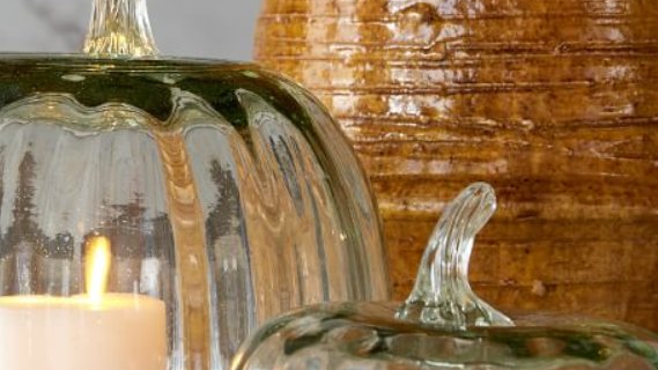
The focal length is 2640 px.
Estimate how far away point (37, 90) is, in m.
1.094
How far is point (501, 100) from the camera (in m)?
1.288
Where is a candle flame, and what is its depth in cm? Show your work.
Location: (96, 268)
Opposite edges: (94, 303), (98, 237)
Apparent size = sqrt((98 - 94)^2 + (303 - 237)^2) = 66 px
True size ≈ 2.7 cm
Depth = focal length * true size / apparent size = 2640 * 2.7 / 66 = 108.0 cm
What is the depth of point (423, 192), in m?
1.300
